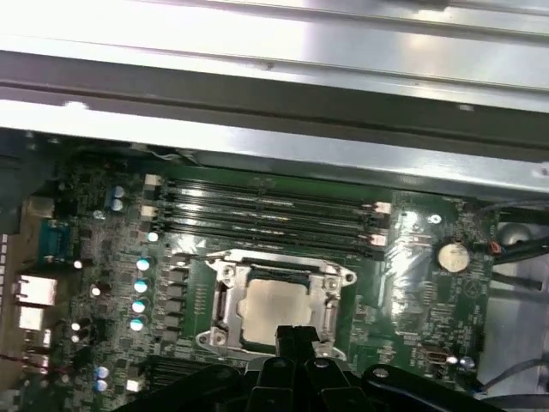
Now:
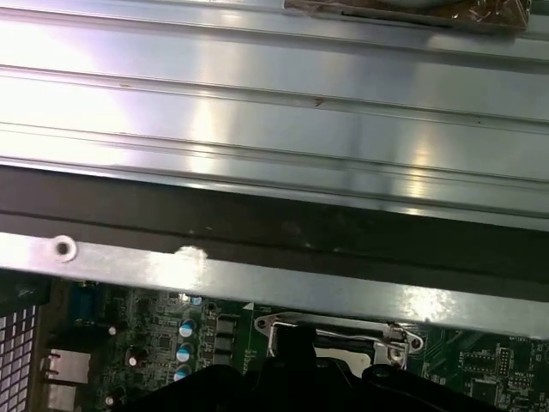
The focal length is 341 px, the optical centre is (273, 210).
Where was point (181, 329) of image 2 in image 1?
[139, 262]
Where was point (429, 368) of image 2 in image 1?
[361, 300]
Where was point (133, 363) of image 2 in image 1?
[97, 293]
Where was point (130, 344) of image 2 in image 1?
[95, 279]
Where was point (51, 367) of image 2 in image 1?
[22, 291]
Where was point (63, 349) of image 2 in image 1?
[32, 276]
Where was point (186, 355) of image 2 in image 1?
[144, 286]
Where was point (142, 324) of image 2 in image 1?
[106, 260]
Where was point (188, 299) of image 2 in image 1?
[146, 238]
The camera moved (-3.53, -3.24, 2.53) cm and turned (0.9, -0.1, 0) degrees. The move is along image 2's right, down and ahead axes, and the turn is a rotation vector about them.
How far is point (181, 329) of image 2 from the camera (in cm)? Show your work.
Match in image 1: (139, 262)
Lens distortion: small
With the camera's turn undone = (139, 262) rotated by (-0.9, 0.1, 0) degrees = (139, 267)
Shift in y = 267 - 329 = -62 px
Pixels from centre = 267 - 210 = 57 px
Depth = (focal length * move down - pixels from centre * move ahead) / shift = (341 * (-3.24) - 57 * 2.53) / (-62) = (-1104.84 - 144.21) / (-62) = -1249.05 / (-62) = 20.1 cm
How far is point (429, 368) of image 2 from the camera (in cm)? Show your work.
Match in image 1: (361, 300)
Lens distortion: small
With the camera's turn undone = (361, 300) rotated by (-0.9, 0.1, 0) degrees = (362, 306)
Shift in x = 362 - 429 = -67 px
Pixels from centre = 362 - 273 = 89 px
Depth = (focal length * move right - pixels from centre * move ahead) / shift = (341 * (-3.53) - 89 * 2.53) / (-67) = (-1203.73 - 225.17) / (-67) = -1428.9 / (-67) = 21.3 cm
